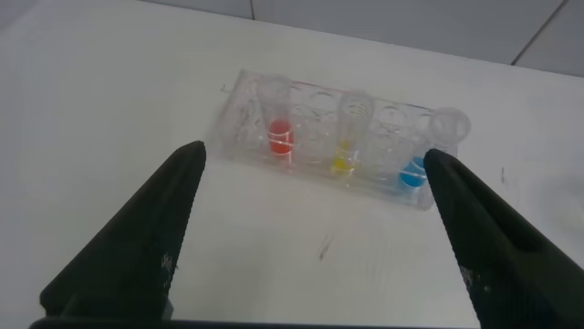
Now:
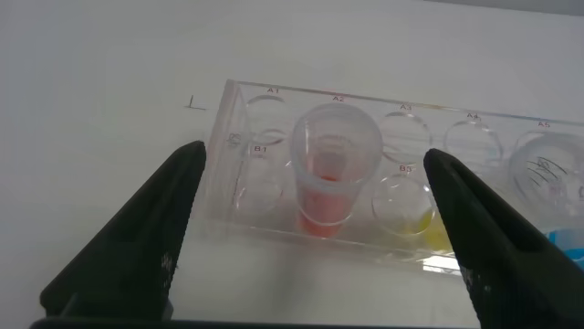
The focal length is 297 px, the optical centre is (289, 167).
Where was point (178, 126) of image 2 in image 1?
[212, 100]
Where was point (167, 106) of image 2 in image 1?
[207, 89]
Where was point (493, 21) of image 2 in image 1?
[419, 57]
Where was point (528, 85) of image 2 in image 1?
[431, 97]
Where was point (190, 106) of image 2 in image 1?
[220, 90]
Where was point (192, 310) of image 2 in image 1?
[205, 191]
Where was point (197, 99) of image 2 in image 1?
[225, 87]
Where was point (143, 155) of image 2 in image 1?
[190, 114]
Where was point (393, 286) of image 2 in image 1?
[317, 193]
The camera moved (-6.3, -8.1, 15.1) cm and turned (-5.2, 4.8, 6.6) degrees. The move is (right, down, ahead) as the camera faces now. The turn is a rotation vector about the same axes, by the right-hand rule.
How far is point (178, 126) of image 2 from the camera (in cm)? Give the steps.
In image 1: (212, 100)
Lens distortion: small
Corrected for the turn = (212, 100) rotated by (5.2, -4.8, -6.6) degrees = (173, 80)
Disparity in y = 80 − 126 = -46 px
Pixels from centre = 80 − 167 = -87 px
Depth = (focal length × move down − pixels from centre × move ahead) / disparity = (297 × (-8.1) − (-87) × 15.1) / (-46) = (-2405.7 − (-1313.7)) / (-46) = -1092 / (-46) = 23.7 cm
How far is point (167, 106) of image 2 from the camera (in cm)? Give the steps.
In image 1: (207, 89)
Lens distortion: small
Corrected for the turn = (207, 89) rotated by (5.2, -4.8, -6.6) degrees = (166, 69)
Disparity in y = 69 − 106 = -37 px
Pixels from centre = 69 − 167 = -98 px
Depth = (focal length × move down − pixels from centre × move ahead) / disparity = (297 × (-8.1) − (-98) × 15.1) / (-37) = (-2405.7 − (-1479.8)) / (-37) = -925.9 / (-37) = 25.0 cm
